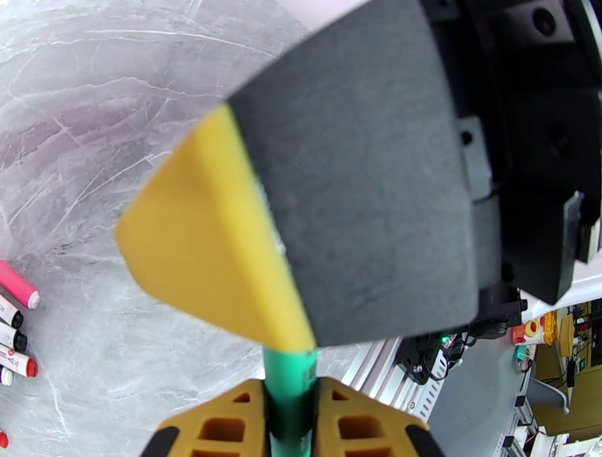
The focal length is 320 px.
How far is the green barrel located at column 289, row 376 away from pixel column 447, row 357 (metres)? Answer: 0.431 metres
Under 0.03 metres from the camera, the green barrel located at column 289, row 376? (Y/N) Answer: N
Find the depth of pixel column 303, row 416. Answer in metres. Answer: 0.078 metres
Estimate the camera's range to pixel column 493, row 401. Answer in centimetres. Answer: 46.6 centimetres
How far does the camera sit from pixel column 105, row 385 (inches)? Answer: 7.4 inches
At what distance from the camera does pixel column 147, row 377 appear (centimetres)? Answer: 20.9 centimetres
